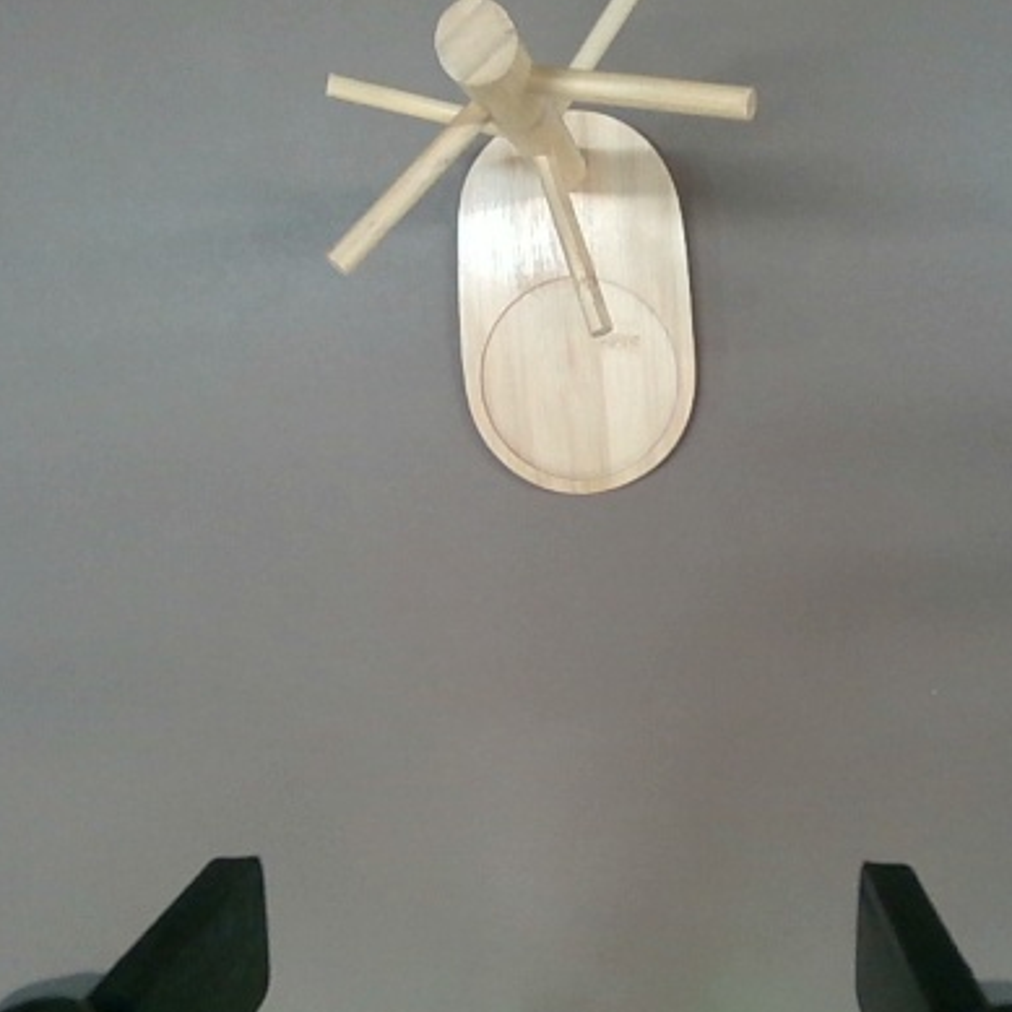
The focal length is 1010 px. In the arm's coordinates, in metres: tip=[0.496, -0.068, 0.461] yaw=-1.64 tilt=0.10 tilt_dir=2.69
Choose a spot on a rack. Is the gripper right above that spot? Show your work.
Rack: pixel (568, 248)
Where the gripper would land: (637, 503)
Gap right in the picture ≈ -0.021 m
Gap up in the picture ≈ 0.135 m
Picture right, in the arm's axes = (cos(yaw), sin(yaw)) = (cos(-1.64), sin(-1.64)) = (-0.069, -0.998)
Picture up, in the arm's axes = (-sin(yaw), cos(yaw)) = (0.998, -0.069)
Move = gap right × picture right + gap up × picture up = -0.021 × (-0.069, -0.998) + 0.135 × (0.998, -0.069) = (0.136, 0.012) m
New position = tip + move = (0.496, -0.068) + (0.136, 0.012) = (0.632, -0.056) m
Length of the move = √(0.136² + 0.012²) = 0.137 m
Lined up (within 0.02 m)? 0.137 ≥ 0.02, so no
